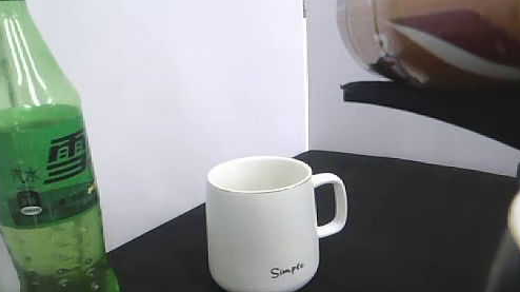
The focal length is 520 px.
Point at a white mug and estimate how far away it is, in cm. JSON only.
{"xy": [264, 229], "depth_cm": 38.5}
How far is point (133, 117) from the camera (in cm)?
48.4
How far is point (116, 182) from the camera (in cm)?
48.1
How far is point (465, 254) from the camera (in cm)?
46.2
